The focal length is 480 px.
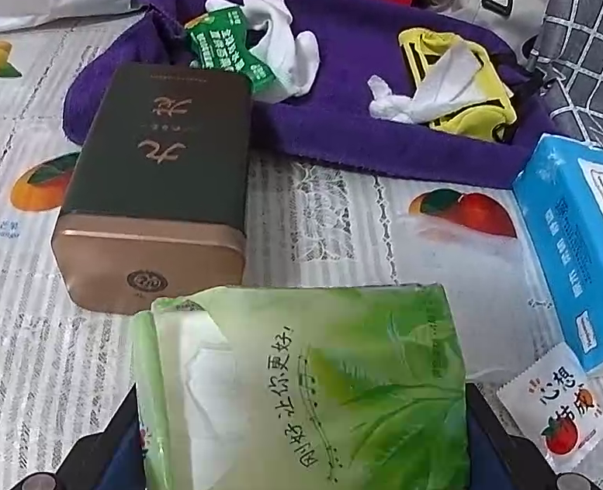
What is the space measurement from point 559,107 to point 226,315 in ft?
1.341

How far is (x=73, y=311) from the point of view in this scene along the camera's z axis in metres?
0.214

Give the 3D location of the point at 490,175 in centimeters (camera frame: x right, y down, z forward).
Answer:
(13.5, -5.1, 32.2)

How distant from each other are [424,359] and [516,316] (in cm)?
19.2

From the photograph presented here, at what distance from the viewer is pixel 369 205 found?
0.293m

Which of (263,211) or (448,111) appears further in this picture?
(448,111)

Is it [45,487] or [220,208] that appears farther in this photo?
[220,208]

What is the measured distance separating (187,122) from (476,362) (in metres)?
0.193

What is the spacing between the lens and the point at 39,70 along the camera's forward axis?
314 mm

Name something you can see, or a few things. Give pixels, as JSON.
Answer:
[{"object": "purple towel", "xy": [335, 115]}]

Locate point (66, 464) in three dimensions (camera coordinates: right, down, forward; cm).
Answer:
(-4.6, 4.2, 7.7)

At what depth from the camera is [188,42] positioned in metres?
0.333

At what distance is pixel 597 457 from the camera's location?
216 mm

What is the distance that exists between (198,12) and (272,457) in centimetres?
39.7

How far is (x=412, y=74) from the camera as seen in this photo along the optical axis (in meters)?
0.347

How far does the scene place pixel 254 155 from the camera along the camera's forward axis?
11.79 inches

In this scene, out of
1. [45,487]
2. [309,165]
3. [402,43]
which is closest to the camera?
[45,487]

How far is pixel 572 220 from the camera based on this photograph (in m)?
0.263
